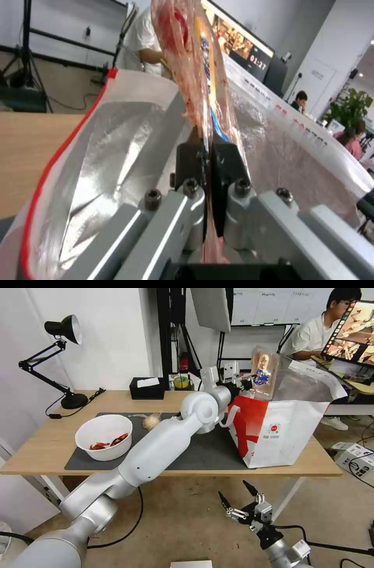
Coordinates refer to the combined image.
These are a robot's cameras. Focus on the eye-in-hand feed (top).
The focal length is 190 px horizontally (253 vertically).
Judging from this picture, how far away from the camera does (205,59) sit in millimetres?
144

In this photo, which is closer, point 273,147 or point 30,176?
point 273,147

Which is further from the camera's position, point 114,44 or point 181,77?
point 114,44

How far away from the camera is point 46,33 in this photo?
217.3 centimetres

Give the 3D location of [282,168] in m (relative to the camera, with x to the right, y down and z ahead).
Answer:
(0.147, 0.031, 0.289)

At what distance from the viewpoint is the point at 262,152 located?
1.003 ft

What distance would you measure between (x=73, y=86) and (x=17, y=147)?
2179 mm

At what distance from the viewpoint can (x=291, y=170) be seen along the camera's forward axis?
0.917 ft

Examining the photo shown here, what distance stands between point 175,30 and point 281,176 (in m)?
0.237

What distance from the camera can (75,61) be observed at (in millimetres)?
2549

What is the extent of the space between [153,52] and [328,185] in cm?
167.8

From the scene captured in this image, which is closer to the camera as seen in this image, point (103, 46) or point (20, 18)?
point (20, 18)

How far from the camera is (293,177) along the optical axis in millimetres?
274

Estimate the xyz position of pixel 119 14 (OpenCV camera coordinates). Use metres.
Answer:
(-0.959, -1.356, 2.683)

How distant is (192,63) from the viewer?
13.4cm

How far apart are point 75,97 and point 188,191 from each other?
8.184ft

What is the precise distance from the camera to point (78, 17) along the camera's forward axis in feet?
7.806

